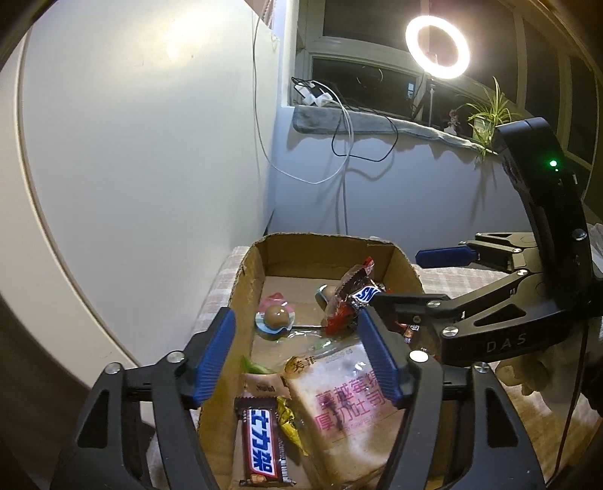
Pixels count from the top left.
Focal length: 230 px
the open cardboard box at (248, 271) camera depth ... 23.3 centimetres.
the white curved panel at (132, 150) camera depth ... 11.6 centimetres.
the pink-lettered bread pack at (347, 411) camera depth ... 13.1 centimetres.
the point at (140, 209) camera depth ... 13.9 centimetres.
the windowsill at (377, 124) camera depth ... 54.9 centimetres.
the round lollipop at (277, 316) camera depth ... 22.0 centimetres.
